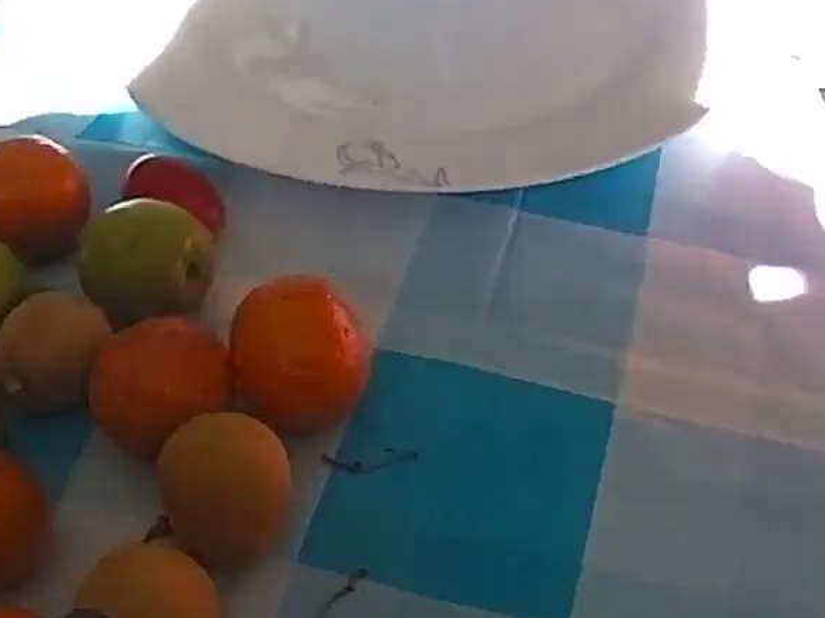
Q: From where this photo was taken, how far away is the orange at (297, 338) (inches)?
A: 8.5
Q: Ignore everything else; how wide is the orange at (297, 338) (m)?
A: 0.030
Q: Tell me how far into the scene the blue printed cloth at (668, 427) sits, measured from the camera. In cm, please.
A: 23.6
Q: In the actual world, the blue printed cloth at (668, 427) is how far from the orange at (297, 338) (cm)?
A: 8.5
